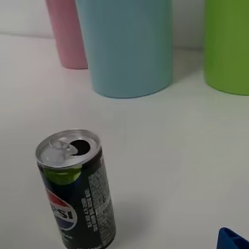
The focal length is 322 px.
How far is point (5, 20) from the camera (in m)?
1.025
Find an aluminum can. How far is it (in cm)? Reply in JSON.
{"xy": [75, 192], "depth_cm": 24.3}
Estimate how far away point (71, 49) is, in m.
0.661
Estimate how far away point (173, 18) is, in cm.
67.7
